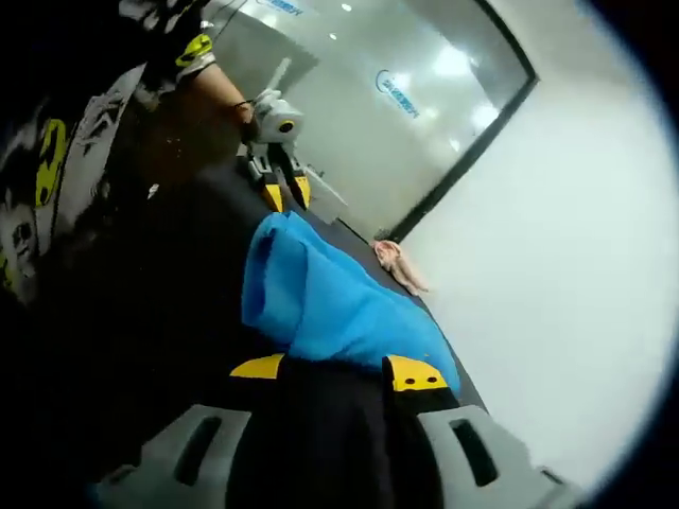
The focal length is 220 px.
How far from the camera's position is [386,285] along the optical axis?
493 millimetres

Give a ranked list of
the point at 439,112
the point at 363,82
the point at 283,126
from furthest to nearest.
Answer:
the point at 439,112 → the point at 363,82 → the point at 283,126

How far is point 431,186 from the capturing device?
937 millimetres

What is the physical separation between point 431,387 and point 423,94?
3.330 ft

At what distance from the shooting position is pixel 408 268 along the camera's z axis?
0.602 metres

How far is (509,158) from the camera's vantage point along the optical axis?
68.1 cm

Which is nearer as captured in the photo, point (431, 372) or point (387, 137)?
point (431, 372)

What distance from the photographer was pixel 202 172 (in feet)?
0.774

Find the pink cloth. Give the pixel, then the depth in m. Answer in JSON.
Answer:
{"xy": [402, 265], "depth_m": 0.600}

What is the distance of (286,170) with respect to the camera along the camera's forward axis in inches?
13.31

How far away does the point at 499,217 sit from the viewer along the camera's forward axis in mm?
629

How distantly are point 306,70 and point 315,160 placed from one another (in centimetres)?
37.8

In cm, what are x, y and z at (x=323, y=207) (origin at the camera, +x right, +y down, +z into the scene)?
(-3.5, -10.7, 49.9)

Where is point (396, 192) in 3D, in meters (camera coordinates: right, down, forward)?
(0.252, -0.272, 0.930)

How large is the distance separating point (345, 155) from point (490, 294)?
28.16 inches

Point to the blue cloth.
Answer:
(318, 302)

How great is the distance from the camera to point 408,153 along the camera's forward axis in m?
0.843

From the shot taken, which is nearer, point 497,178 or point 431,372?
point 431,372

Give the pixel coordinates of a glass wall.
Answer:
(404, 95)

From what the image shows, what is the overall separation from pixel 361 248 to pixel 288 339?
1.587ft
